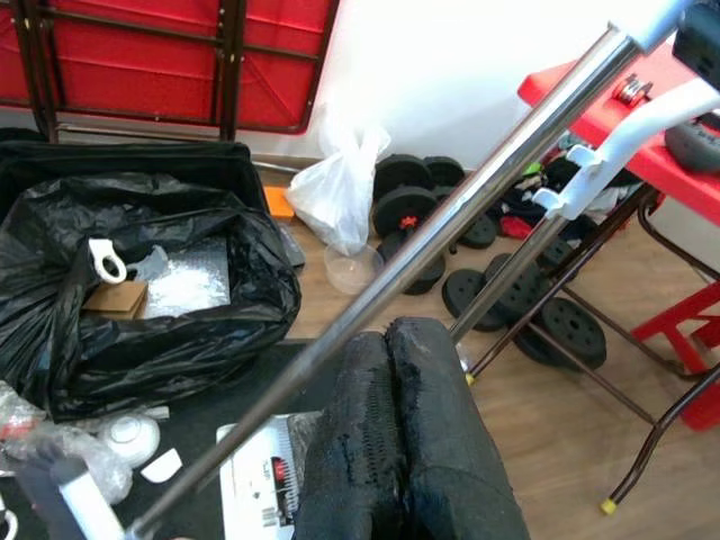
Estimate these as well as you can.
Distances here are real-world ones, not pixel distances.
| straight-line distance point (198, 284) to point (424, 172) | 27.9 inches |
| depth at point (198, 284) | 32.7 inches |
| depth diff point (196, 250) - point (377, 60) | -10.7 inches |
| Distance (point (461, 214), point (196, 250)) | 28.0 inches |
